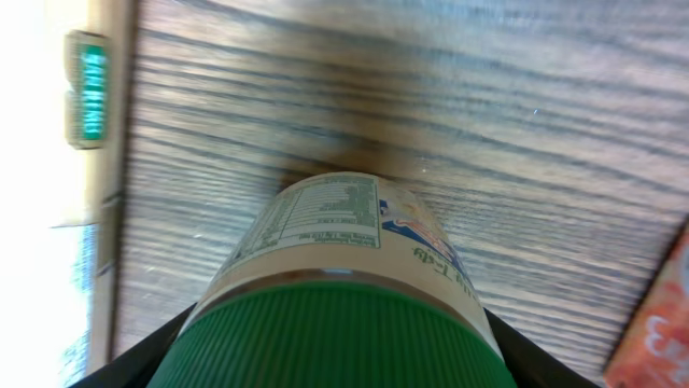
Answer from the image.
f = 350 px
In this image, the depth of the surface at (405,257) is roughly 72 millimetres.
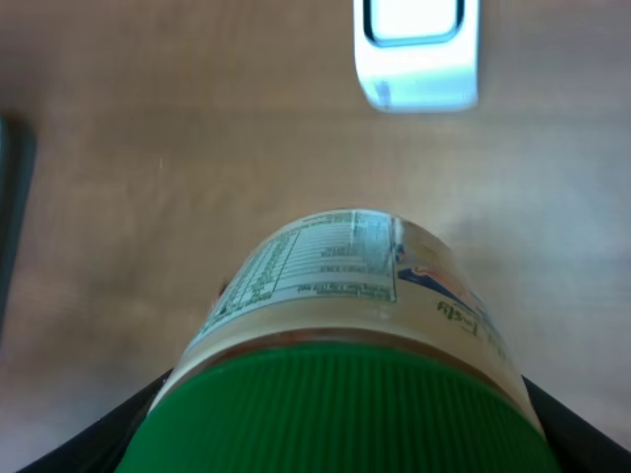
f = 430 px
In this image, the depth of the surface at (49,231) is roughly 525 millimetres.
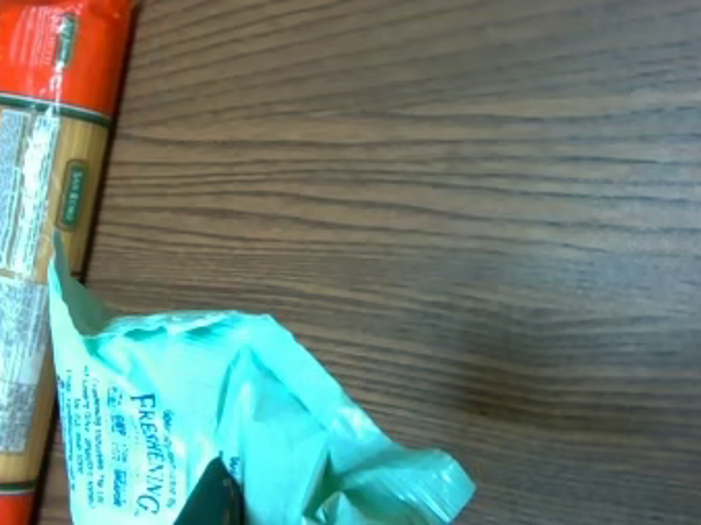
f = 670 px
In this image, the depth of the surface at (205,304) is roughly 289 millimetres.
